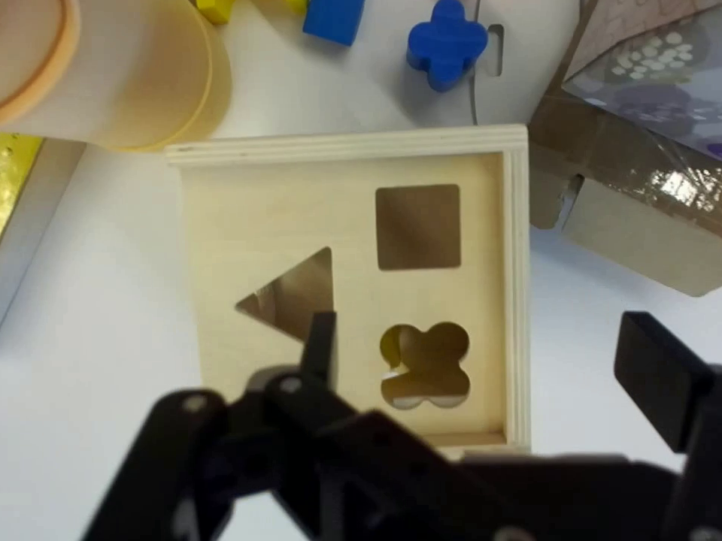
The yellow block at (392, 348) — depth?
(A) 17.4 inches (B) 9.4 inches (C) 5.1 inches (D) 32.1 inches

B

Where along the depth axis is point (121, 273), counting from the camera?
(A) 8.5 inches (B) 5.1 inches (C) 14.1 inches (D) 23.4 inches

C

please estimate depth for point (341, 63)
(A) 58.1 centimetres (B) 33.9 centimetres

B

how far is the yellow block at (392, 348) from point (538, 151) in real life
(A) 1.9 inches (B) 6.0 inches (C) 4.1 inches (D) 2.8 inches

B

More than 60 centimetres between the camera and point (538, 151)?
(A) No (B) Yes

A

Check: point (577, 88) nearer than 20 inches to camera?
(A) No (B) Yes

B

